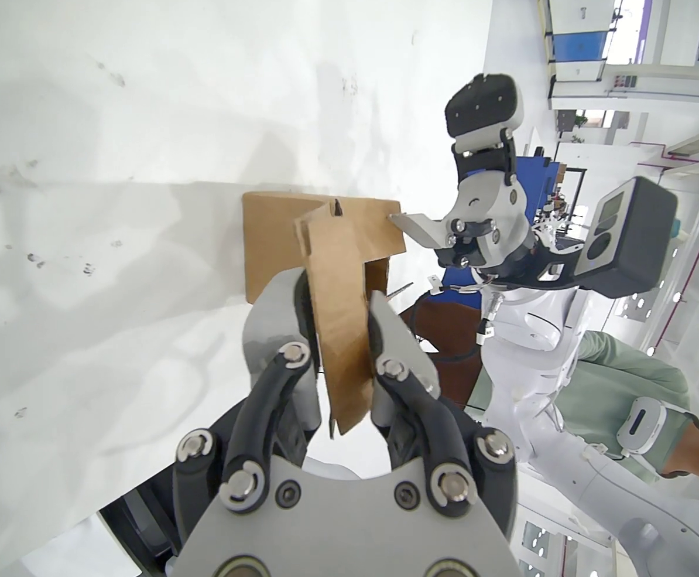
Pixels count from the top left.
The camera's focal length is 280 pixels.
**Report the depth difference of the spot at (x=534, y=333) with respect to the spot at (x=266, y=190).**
8.3 cm, approximately.

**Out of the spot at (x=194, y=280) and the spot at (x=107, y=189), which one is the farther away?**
That's the spot at (x=194, y=280).

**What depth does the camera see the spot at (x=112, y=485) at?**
About 16.0 cm from the camera.

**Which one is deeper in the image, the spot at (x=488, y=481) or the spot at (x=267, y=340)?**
The spot at (x=267, y=340) is the farther one.

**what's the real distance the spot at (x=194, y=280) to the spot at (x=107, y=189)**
The distance is about 6.7 cm.

